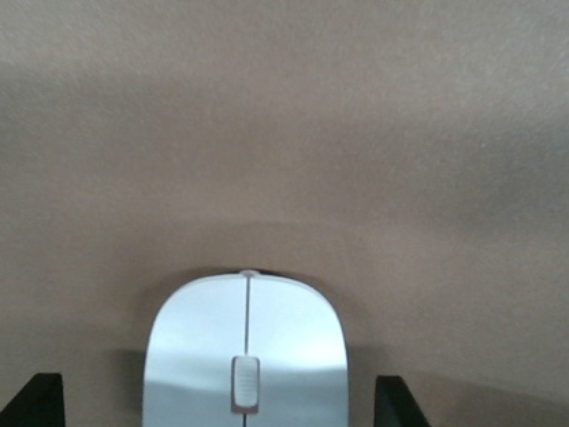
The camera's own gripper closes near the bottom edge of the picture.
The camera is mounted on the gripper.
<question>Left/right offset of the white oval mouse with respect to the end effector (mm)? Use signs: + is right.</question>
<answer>8</answer>
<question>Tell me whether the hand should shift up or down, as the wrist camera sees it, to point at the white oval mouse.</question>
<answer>up</answer>
